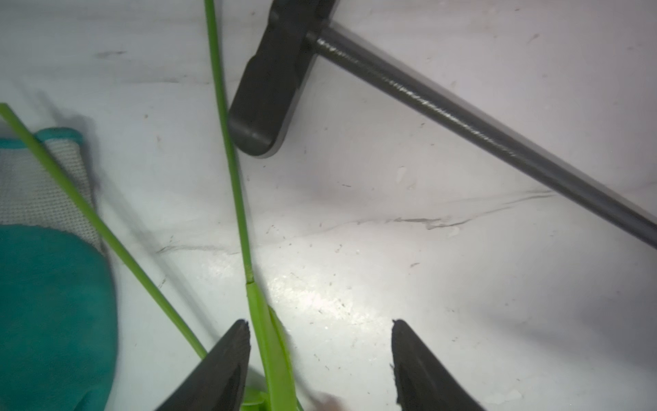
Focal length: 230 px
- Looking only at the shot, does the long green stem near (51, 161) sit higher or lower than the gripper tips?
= higher
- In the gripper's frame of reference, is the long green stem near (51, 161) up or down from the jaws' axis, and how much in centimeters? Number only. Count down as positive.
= -5.2
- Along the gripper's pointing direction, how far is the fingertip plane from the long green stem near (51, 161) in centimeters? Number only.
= 5.3
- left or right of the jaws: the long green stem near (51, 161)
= left
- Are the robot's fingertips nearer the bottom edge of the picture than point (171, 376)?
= no
